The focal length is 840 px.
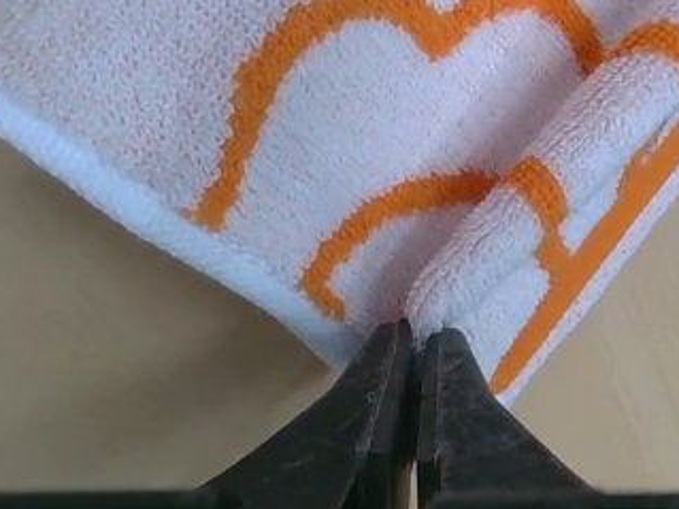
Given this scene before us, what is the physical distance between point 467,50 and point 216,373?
0.255 ft

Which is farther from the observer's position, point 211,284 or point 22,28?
point 211,284

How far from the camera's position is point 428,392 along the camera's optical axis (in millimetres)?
107

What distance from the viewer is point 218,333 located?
163mm

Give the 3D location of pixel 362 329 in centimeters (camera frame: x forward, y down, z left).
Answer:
(15.7, 1.4, -0.5)

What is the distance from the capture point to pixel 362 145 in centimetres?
14.8

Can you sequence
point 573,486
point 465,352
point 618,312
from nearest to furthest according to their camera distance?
1. point 573,486
2. point 465,352
3. point 618,312

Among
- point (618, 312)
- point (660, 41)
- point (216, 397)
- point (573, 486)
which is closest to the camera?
point (573, 486)

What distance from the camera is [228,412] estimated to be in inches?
6.66

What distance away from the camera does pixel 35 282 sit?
0.147 m

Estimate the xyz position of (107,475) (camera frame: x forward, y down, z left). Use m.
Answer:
(0.164, 0.042, 0.043)

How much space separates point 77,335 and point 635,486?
6.11 inches

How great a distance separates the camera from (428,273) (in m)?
0.145

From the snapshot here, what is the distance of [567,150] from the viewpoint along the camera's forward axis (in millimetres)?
144

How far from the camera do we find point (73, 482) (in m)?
0.162

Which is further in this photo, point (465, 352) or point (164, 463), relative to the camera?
point (164, 463)

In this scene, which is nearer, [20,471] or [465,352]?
[465,352]

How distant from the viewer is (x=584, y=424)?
209 mm

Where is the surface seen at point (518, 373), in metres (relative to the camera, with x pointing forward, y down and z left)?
(0.180, 0.026, -0.039)

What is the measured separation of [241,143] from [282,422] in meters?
0.063

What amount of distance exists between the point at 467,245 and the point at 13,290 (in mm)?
76

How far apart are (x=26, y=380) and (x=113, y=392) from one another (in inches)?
0.59
